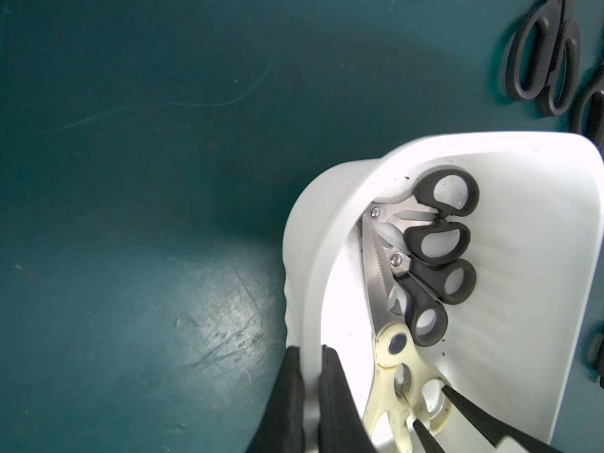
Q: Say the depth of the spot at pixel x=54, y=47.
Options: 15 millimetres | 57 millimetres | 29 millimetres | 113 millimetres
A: 113 millimetres
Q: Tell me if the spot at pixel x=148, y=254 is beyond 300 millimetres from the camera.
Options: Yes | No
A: No
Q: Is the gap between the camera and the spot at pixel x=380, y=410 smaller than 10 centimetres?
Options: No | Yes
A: No
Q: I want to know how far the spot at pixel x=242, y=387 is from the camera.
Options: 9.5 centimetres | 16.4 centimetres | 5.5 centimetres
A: 16.4 centimetres
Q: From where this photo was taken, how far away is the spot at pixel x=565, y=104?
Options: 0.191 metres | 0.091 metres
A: 0.191 metres
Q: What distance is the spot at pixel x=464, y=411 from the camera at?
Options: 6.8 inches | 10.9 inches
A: 6.8 inches
